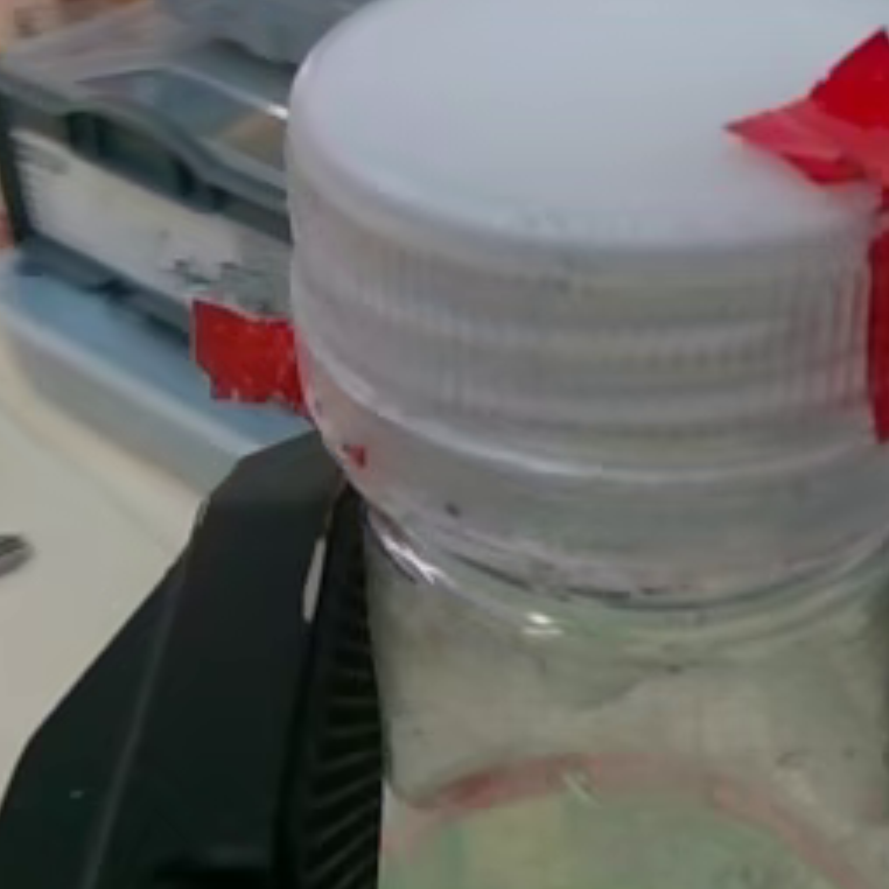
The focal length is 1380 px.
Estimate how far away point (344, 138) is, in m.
0.065
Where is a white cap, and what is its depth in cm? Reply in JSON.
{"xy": [586, 334], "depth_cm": 5.8}
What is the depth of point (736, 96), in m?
0.067
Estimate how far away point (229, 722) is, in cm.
6.1
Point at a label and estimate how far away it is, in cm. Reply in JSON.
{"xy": [166, 246], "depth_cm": 37.4}
